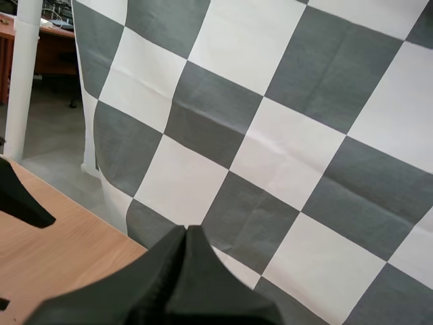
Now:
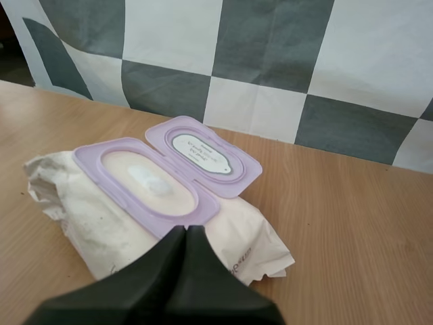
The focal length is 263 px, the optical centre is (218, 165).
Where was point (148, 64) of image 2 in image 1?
[151, 209]
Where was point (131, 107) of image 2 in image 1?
[128, 235]
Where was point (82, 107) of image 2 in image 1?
[89, 225]
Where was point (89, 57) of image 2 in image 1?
[111, 187]
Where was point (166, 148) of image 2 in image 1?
out of view
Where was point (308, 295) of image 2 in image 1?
out of view
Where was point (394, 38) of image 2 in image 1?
[326, 265]
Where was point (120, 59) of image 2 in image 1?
[132, 198]
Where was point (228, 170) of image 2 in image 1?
out of view
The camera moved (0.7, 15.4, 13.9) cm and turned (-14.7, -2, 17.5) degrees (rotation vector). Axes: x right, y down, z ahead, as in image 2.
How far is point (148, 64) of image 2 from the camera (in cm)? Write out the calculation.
In image 1: (151, 209)
Lens distortion: small
Corrected for the turn = (151, 209) rotated by (14.7, 2, -17.5) degrees = (168, 158)
Disparity in y = 158 - 64 = 94 px
Pixels from centre = 158 - 165 = -7 px
Depth = (focal length * move down - pixels from centre * move ahead) / disparity = (263 * 15.4 - (-7) * 13.9) / 94 = (4050.2 - (-97.3)) / 94 = 4147.5 / 94 = 44.1 cm
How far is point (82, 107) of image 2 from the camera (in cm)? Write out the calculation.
In image 1: (89, 225)
Lens distortion: small
Corrected for the turn = (89, 225) rotated by (14.7, 2, -17.5) degrees = (118, 190)
Disparity in y = 190 - 107 = 83 px
Pixels from centre = 190 - 165 = 25 px
Depth = (focal length * move down - pixels from centre * move ahead) / disparity = (263 * 15.4 - 25 * 13.9) / 83 = (4050.2 - 347.5) / 83 = 3702.7 / 83 = 44.6 cm
